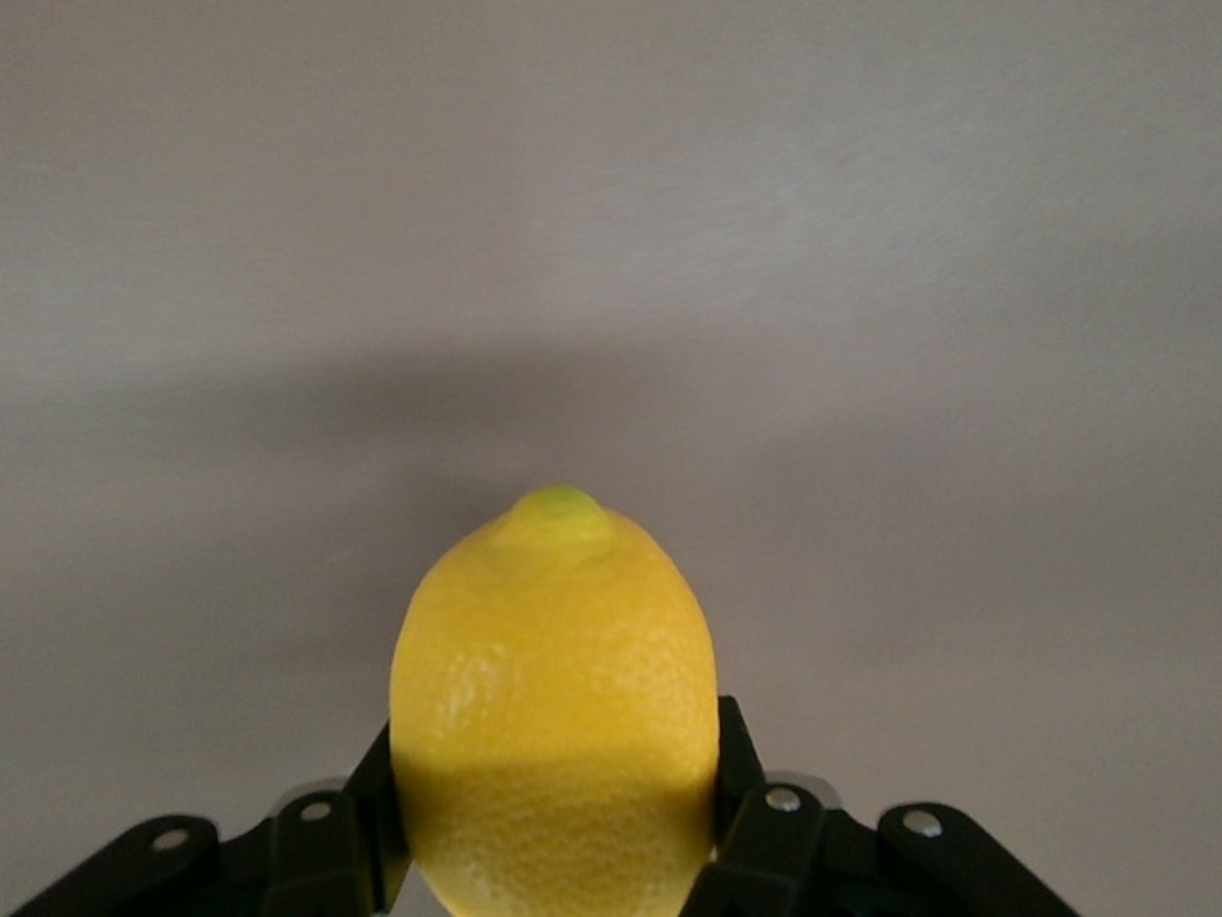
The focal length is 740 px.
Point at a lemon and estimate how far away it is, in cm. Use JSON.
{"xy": [554, 677], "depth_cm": 12.2}
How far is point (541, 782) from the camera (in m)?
0.119
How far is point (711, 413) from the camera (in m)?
0.241
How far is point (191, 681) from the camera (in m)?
0.264
